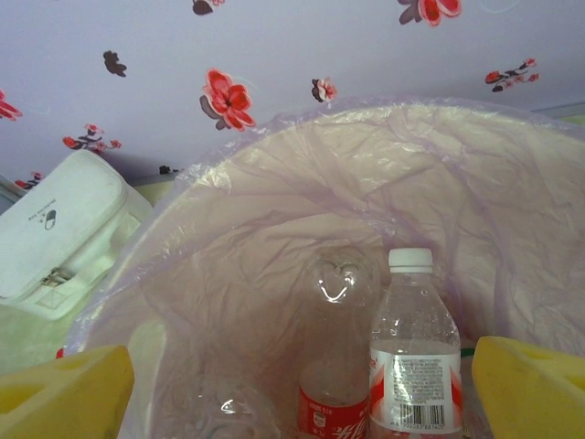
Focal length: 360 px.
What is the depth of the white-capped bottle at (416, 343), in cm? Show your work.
True span: about 6.1 cm
Edge pixels: (370, 343), (460, 343)
Span in the image = 460 - 370 = 90 px
Distance = focal length * true span / span in the image = 360 * 6.1 / 90 = 24.4 cm
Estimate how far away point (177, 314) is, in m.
0.21
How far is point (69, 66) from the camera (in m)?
0.54
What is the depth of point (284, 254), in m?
0.26
